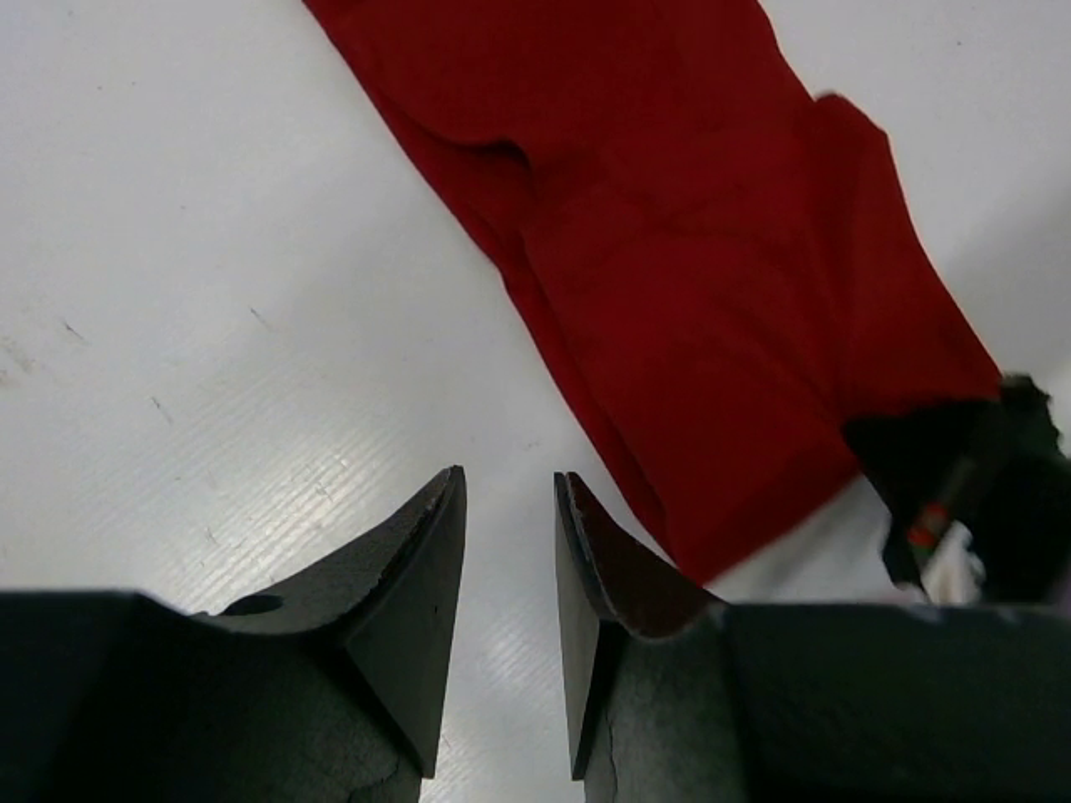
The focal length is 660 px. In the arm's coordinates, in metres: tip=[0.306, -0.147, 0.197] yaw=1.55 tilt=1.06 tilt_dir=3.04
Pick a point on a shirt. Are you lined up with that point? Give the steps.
Shirt: pixel (703, 251)
Where the gripper would land if lowered straight down: (474, 504)
Gap right in the image ≈ 0.119 m
Gap up in the image ≈ 0.135 m
Image right, in the arm's axes = (cos(yaw), sin(yaw)) = (cos(1.55), sin(1.55)) = (0.021, 1.000)
Image up, in the arm's axes = (-sin(yaw), cos(yaw)) = (-1.000, 0.021)
Move = gap right × image right + gap up × image up = 0.119 × (0.021, 1.000) + 0.135 × (-1.000, 0.021) = (-0.133, 0.122) m
Goal = tip + move = (0.306, -0.147) + (-0.133, 0.122) = (0.173, -0.025) m
Distance to move = √((-0.133)² + 0.122²) = 0.180 m
Lined up (within 0.02 m)? 0.180 ≥ 0.02, so no
